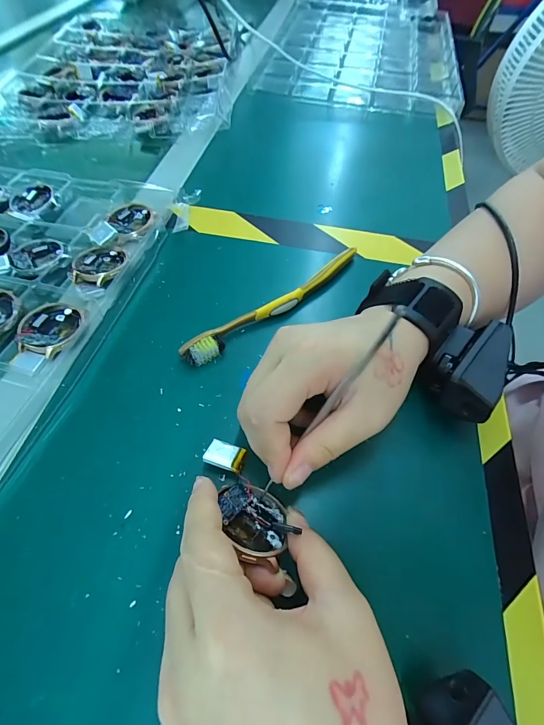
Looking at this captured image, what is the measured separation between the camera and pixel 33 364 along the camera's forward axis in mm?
233

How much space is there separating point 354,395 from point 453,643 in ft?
0.412

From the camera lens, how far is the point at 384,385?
179 millimetres

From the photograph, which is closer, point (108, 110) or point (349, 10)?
point (108, 110)

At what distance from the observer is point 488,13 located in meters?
1.216

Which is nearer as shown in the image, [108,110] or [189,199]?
[189,199]

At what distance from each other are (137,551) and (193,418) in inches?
3.17

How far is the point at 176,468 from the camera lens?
203 mm

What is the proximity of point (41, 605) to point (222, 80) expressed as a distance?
2.052 feet

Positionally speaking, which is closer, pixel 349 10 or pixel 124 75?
pixel 124 75

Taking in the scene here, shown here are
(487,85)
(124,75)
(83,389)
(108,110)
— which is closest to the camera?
(83,389)

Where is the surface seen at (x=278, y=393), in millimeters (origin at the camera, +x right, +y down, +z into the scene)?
(3, 15, 159)

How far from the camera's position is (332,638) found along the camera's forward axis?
4.61 inches

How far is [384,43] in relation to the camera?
23.91 inches

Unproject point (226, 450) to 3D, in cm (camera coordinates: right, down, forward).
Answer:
(-2.8, 5.4, 20.4)

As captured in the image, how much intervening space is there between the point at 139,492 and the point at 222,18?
860mm

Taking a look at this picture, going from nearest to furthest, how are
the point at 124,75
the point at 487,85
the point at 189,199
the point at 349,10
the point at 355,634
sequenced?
the point at 355,634 → the point at 189,199 → the point at 124,75 → the point at 349,10 → the point at 487,85

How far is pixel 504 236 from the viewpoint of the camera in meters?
0.242

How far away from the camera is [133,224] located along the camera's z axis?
1.066ft

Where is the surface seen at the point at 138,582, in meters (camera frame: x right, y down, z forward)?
(-0.069, 0.114, 0.169)

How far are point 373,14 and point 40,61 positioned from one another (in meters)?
0.631

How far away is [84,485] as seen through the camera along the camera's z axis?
194mm

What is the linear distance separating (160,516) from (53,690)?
3.19 inches
